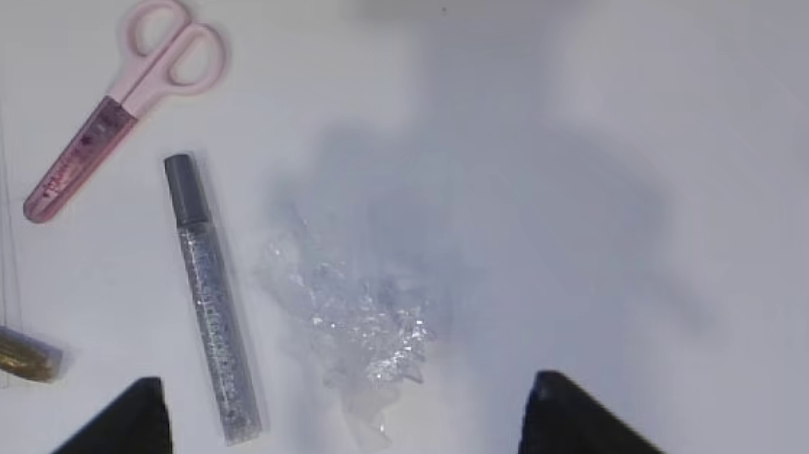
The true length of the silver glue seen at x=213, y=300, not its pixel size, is thirteen centimetres.
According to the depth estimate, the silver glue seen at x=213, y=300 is thirty-one centimetres from the camera.
